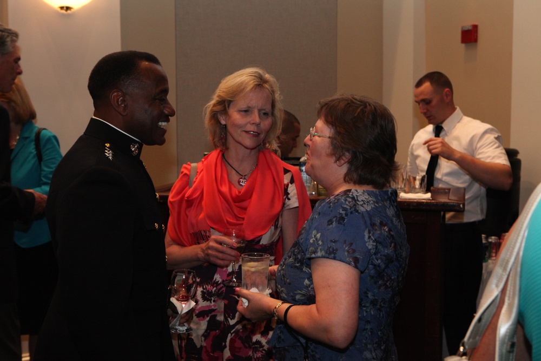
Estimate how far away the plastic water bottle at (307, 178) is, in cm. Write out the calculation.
Endpoints: (301, 157), (314, 196)
Real size ≈ 26.8 cm
Size in pixels = √((314 - 301)² + (196 - 157)²) = 41 px
Focal length ≈ 510 px
Depth = focal length · real size / size in pixels = 510 · 26.8 / 41 = 333.4 cm
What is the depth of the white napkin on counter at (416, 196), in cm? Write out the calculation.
Endpoints: (398, 195), (431, 195)
Real size ≈ 20.1 cm
Size in pixels = 431 - 398 = 33 px
Depth = focal length · real size / size in pixels = 510 · 20.1 / 33 = 310.6 cm
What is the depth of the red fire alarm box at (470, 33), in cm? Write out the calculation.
Endpoints: (469, 24), (469, 43)
Real size ≈ 20.7 cm
Size in pixels = 43 - 24 = 19 px
Depth = focal length · real size / size in pixels = 510 · 20.7 / 19 = 555.6 cm
